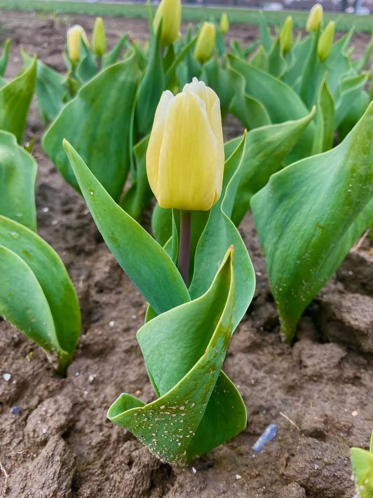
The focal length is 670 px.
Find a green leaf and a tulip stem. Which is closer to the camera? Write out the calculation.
Green leaf: at (188, 377), depth ≈ 27.6 cm
Tulip stem: at (184, 245), depth ≈ 34.6 cm
Depths: 27.6 < 34.6
Closer to the camera: green leaf
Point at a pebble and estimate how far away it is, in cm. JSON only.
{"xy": [265, 438], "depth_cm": 38.6}
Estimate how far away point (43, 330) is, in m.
0.384
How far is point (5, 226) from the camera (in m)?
0.378
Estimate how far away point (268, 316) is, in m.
0.475
